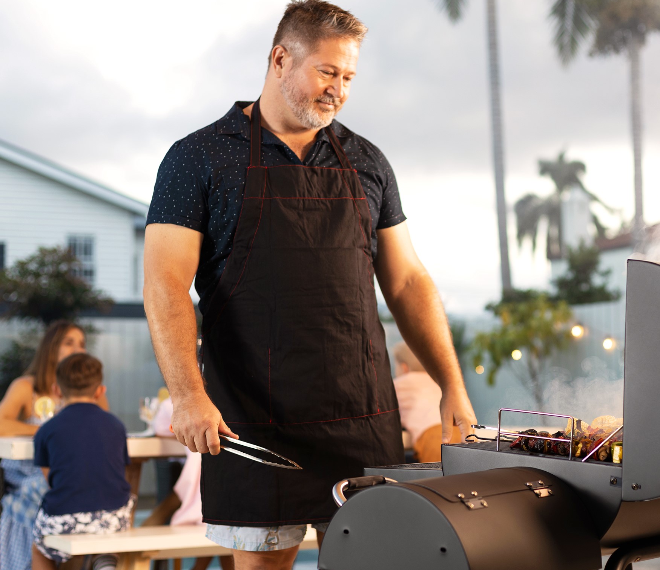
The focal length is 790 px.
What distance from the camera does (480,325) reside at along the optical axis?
8042mm

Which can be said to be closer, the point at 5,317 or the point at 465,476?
the point at 465,476

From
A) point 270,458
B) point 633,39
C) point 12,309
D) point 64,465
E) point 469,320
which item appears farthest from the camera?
point 633,39

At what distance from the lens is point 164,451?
3.46 meters

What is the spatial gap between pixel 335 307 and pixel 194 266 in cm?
31

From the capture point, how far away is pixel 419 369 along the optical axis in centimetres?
397

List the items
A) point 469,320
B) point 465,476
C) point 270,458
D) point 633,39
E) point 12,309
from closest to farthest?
1. point 465,476
2. point 270,458
3. point 12,309
4. point 469,320
5. point 633,39

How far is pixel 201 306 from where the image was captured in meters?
1.74

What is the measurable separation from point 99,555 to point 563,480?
2601 millimetres

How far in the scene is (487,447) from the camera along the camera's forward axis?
1.23 meters

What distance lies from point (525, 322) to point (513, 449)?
272 inches

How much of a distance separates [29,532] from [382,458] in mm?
2371

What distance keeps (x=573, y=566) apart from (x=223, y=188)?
3.33 ft

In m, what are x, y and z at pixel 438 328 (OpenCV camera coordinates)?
(0.25, 0.10, 1.85)

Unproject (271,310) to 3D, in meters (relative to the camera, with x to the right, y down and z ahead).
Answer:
(-0.12, 0.05, 1.62)

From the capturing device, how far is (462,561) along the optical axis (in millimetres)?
873

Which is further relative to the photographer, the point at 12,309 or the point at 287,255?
the point at 12,309

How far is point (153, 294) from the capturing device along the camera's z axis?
62.9 inches

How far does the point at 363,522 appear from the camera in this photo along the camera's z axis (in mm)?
973

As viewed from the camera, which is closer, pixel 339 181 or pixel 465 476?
pixel 465 476

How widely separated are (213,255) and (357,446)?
511 millimetres

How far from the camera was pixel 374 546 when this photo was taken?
959 millimetres

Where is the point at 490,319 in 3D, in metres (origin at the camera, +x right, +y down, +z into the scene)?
(1.64, 0.35, 8.07)
